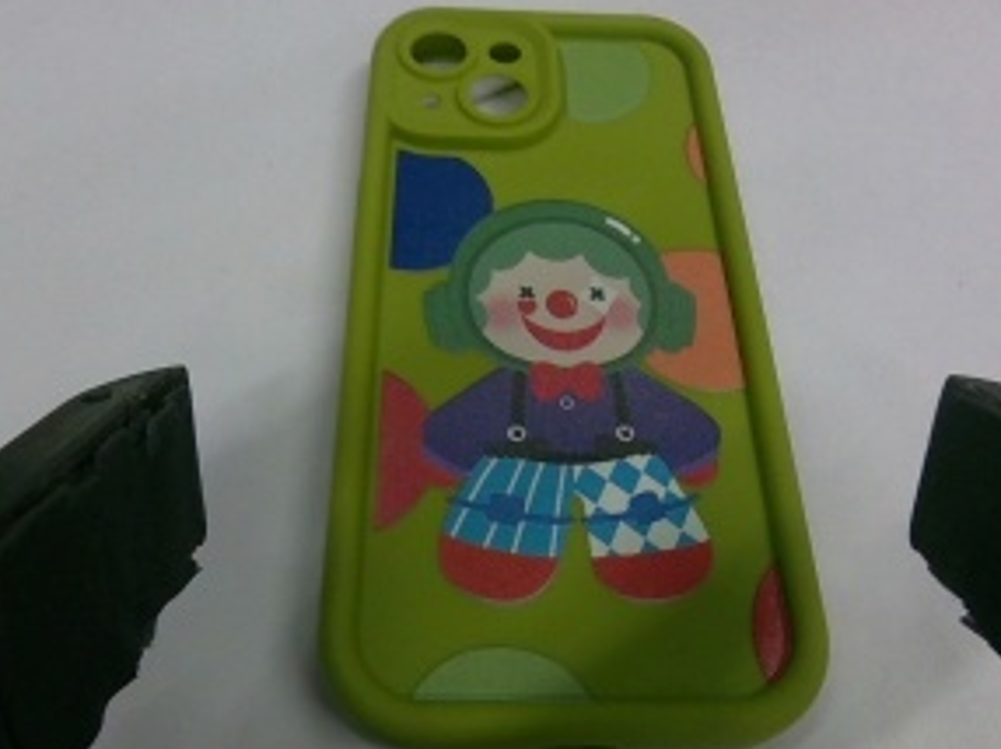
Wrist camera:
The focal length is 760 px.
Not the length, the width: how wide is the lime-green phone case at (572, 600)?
About 2.9 inches

